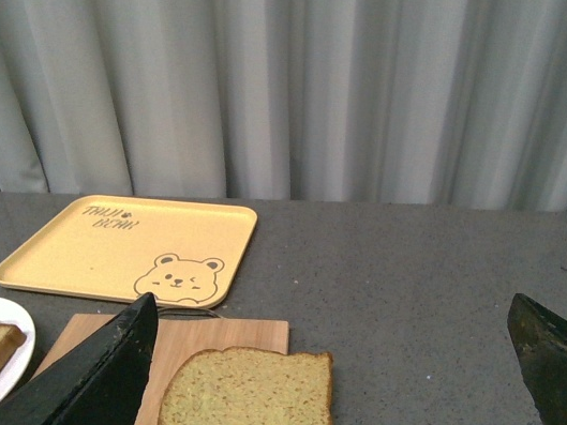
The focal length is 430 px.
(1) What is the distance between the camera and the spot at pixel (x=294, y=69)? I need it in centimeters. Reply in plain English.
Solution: About 65.1 centimeters from the camera.
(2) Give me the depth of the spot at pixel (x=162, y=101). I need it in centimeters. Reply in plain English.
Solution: That's 64.3 centimeters.
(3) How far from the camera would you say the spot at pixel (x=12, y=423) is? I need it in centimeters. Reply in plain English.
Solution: Around 6.2 centimeters.
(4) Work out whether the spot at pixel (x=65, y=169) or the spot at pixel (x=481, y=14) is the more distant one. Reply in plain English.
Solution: The spot at pixel (x=65, y=169) is deeper.
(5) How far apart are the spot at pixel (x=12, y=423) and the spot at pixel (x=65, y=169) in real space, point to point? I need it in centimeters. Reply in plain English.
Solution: Around 75.3 centimeters.
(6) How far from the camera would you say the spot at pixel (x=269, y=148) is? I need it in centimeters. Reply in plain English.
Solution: Estimated at 68.6 centimeters.
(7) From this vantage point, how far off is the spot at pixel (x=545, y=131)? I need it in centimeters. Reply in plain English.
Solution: It's roughly 67.8 centimeters from the lens.
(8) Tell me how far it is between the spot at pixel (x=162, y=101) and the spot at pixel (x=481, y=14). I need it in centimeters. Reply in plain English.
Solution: It's about 48.1 centimeters.
